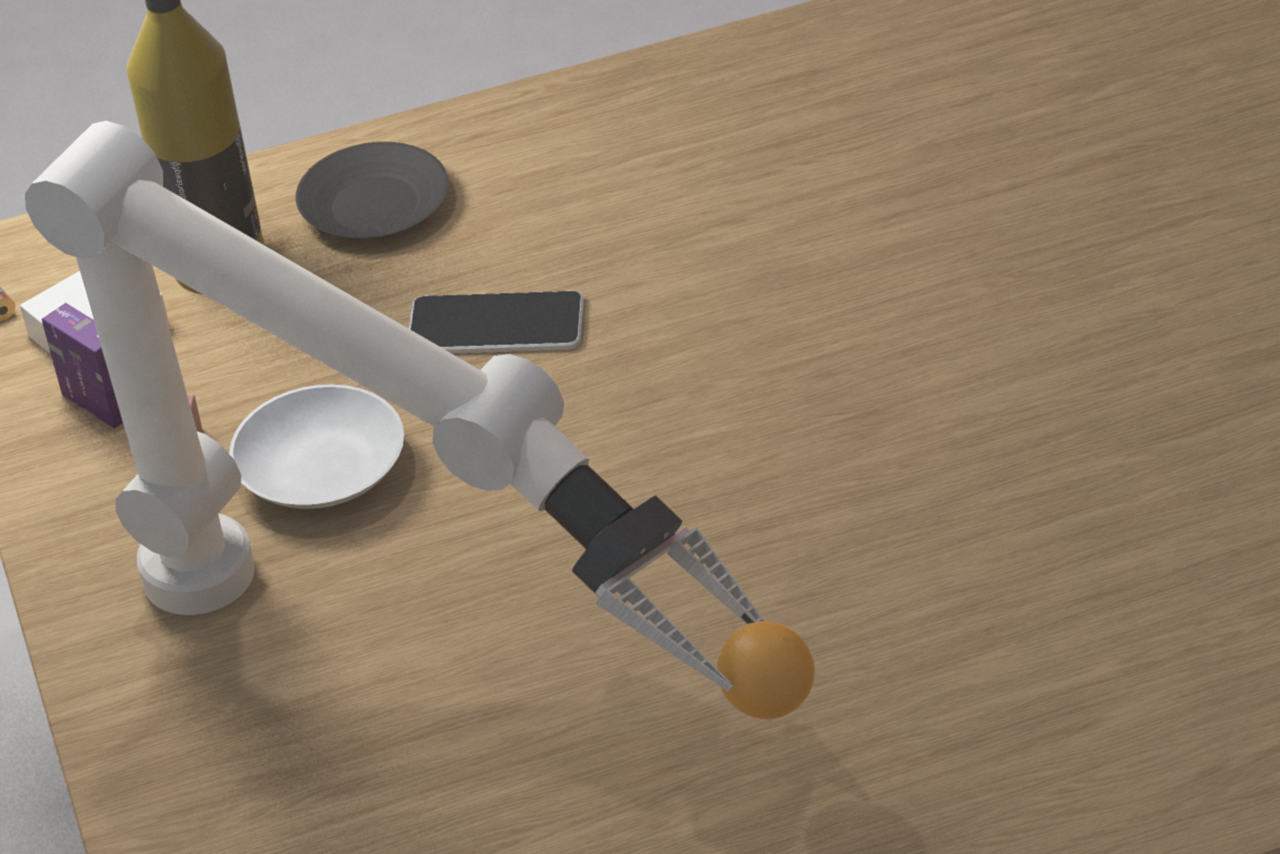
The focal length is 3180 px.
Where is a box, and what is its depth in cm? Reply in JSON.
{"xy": [81, 363], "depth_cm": 276.7}
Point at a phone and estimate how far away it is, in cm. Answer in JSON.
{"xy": [500, 321], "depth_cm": 285.0}
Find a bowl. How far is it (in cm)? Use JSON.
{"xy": [317, 445], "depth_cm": 275.4}
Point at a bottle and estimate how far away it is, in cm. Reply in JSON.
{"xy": [192, 116], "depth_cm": 278.6}
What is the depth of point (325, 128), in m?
4.193
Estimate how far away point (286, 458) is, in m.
2.745
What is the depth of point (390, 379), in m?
2.381
